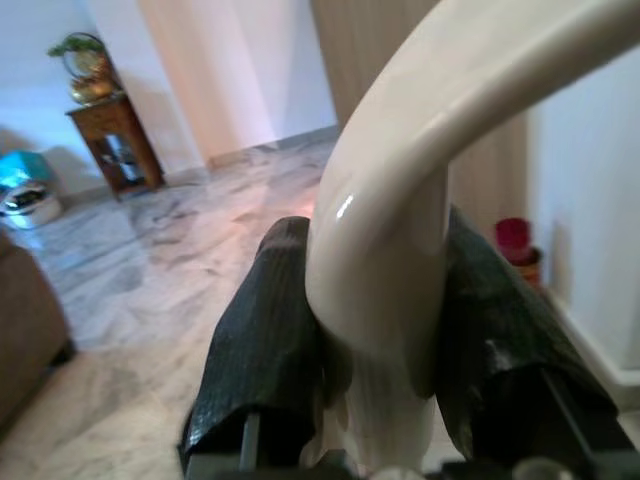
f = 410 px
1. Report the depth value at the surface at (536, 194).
About 38.4 in
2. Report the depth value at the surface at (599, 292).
About 31.4 in
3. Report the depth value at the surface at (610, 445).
About 3.2 in
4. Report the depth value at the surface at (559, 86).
About 2.7 in
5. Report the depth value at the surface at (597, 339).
About 32.7 in
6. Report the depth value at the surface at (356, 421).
About 3.1 in
